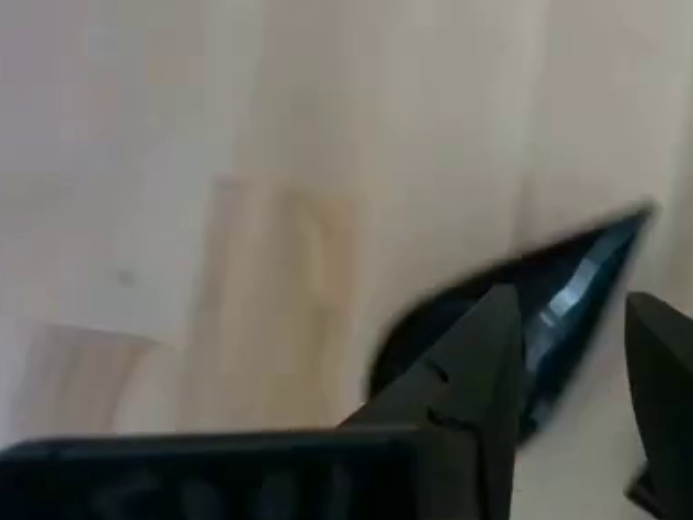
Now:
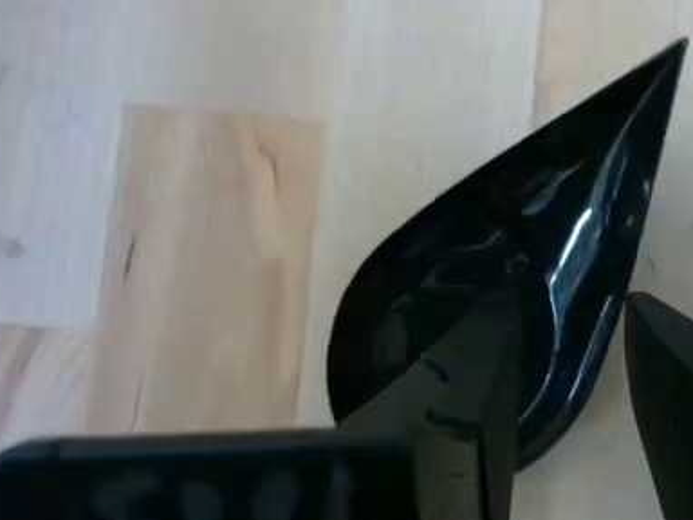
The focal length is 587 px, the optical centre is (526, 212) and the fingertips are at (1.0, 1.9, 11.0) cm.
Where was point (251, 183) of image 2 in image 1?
[307, 246]
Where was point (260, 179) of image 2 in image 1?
[314, 244]
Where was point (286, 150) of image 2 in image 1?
[334, 225]
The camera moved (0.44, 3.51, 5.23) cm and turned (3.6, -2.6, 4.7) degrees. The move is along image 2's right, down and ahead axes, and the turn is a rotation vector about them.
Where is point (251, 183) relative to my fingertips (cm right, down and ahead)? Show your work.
Same point in image 1: (307, 246)
Lens distortion: small
Without the rotation = (307, 246) rotated by (-3.6, 2.6, -4.7) degrees = (340, 299)
Shift in y = 299 - 183 = 116 px
Pixels from centre = 299 - 212 = 87 px
Depth = (focal length * move down - pixels from centre * move ahead) / shift = (587 * 3.51 - 87 * 5.23) / 116 = (2060.37 - 455.01) / 116 = 1605.36 / 116 = 13.8 cm
Right of the camera = (x - centre x) * depth / focal length = (251 - 526) * 13.8 / 587 = -6.5 cm
Down from the camera = (y - centre y) * depth / focal length = (183 - 212) * 13.8 / 587 = -0.7 cm
Offset = (right, down, depth) - fingertips = (-6.5, -0.7, 13.8) - (1.0, 1.9, 11.0) = (-7.5, -2.6, 2.8) cm
Between the fingers? no
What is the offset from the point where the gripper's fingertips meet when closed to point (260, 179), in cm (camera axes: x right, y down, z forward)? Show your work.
Same point in image 1: (314, 244)
Lens distortion: small
Without the rotation = (314, 244) rotated by (-3.6, 2.6, -4.7) degrees = (347, 296)
Shift in y = 296 - 179 = 117 px
Pixels from centre = 296 - 212 = 84 px
Depth = (focal length * move down - pixels from centre * move ahead) / shift = (587 * 3.51 - 84 * 5.23) / 117 = (2060.37 - 439.32) / 117 = 1621.05 / 117 = 13.9 cm
Right of the camera = (x - centre x) * depth / focal length = (260 - 526) * 13.9 / 587 = -6.3 cm
Down from the camera = (y - centre y) * depth / focal length = (179 - 212) * 13.9 / 587 = -0.8 cm
Offset = (right, down, depth) - fingertips = (-6.3, -0.8, 13.9) - (1.0, 1.9, 11.0) = (-7.3, -2.7, 2.9) cm
Between the fingers? no
